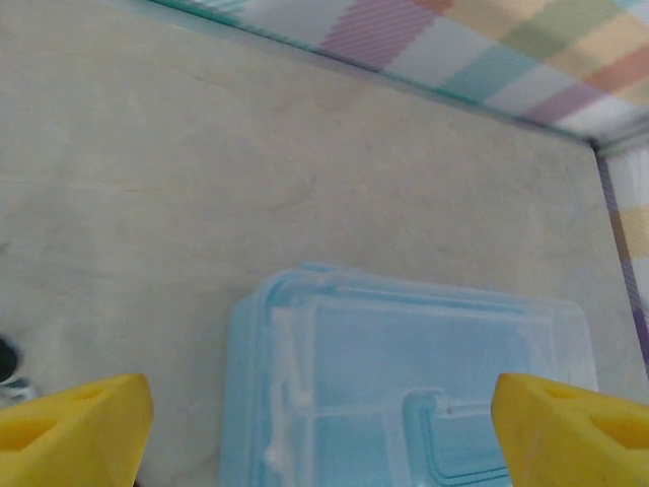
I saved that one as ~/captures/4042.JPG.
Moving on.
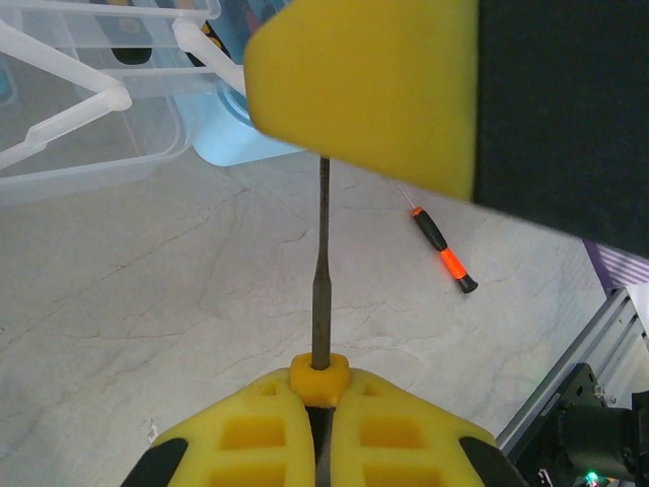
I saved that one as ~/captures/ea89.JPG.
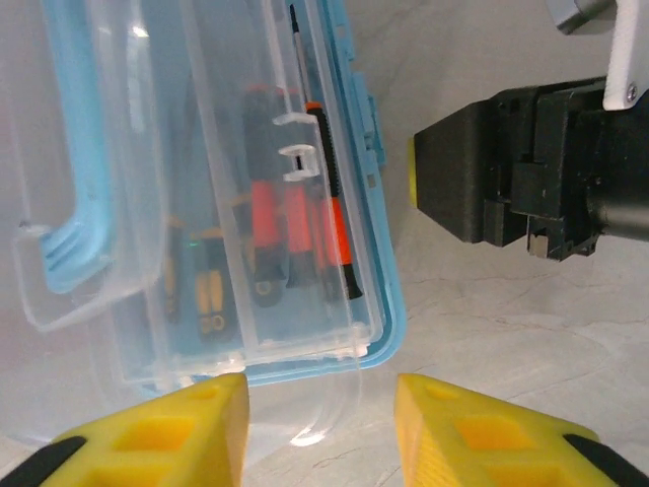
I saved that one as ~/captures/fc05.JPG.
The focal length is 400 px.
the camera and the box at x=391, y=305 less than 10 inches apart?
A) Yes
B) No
A
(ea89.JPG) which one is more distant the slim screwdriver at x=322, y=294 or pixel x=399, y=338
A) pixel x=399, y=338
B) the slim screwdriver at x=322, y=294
A
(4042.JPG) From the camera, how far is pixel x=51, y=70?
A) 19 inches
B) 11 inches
B
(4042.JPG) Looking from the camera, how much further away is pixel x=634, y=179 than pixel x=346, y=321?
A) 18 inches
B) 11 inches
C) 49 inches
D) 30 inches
A
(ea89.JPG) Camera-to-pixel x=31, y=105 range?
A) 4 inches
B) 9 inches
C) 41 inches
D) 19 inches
B
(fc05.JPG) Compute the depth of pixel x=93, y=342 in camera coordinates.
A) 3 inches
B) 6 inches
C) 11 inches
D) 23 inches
C
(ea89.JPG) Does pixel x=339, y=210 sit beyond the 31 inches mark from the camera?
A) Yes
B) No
B
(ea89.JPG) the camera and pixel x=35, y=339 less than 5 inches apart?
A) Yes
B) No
B
